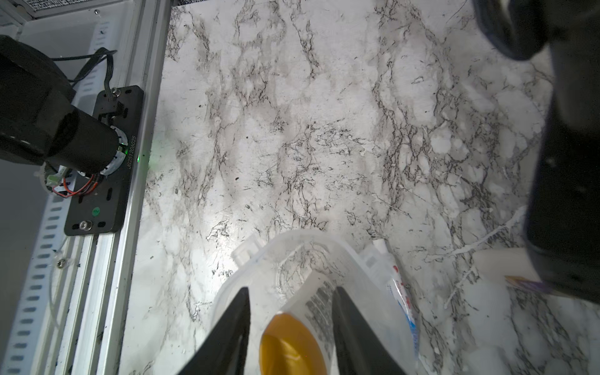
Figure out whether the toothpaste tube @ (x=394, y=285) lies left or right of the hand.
Right.
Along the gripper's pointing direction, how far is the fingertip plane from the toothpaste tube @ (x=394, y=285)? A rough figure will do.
8 centimeters.
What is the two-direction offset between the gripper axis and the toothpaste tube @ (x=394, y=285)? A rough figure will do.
10 centimeters right / 9 centimeters down.
